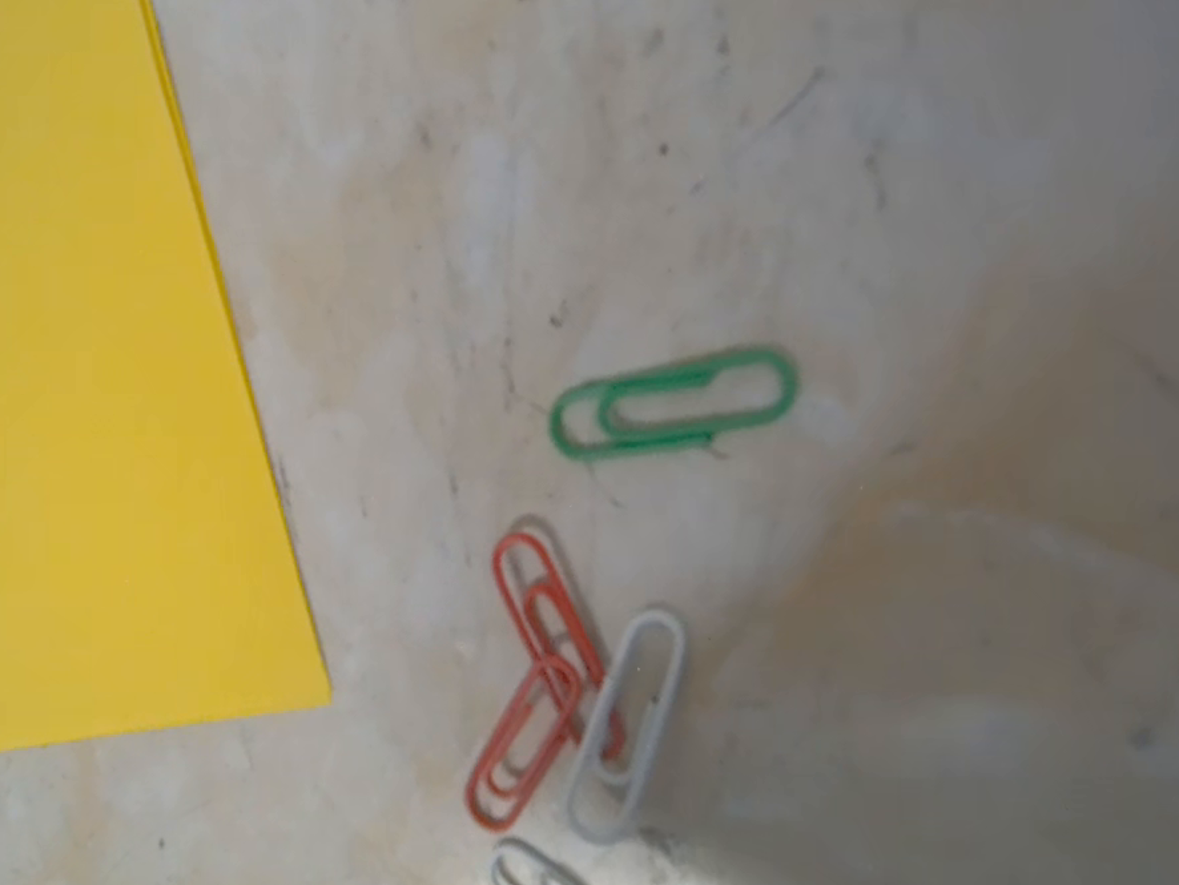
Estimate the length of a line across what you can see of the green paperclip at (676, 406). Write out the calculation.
Actual span ≈ 2.8 cm
Endpoints: (550, 433), (797, 381)
Span in the image = √((797 − 550)² + (433 − 381)²) = 252 px
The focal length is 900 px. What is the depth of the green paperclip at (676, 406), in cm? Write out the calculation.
Depth = focal length × actual span ÷ span in the image = 900 × 2.8 ÷ 252 = 10.0 cm
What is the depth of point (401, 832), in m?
0.13
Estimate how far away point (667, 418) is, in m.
0.10
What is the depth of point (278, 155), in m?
0.12
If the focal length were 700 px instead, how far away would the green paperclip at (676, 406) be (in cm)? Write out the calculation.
Depth = focal length × actual span ÷ span in the image = 700 × 2.8 ÷ 252 = 7.8 cm
